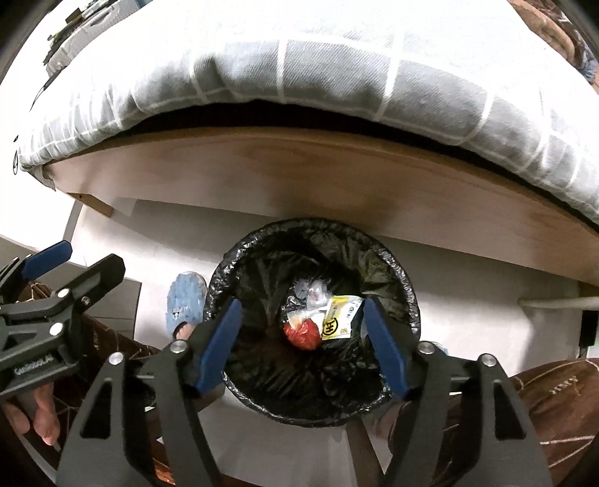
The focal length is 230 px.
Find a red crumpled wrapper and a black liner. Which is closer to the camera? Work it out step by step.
Red crumpled wrapper: at (301, 335), depth ~ 46.3 cm
Black liner: at (239, 258), depth ~ 28.7 cm
Compare the depths: 28.7 < 46.3
Answer: black liner
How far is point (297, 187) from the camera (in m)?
0.223
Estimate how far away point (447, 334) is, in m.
0.467
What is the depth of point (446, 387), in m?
0.052
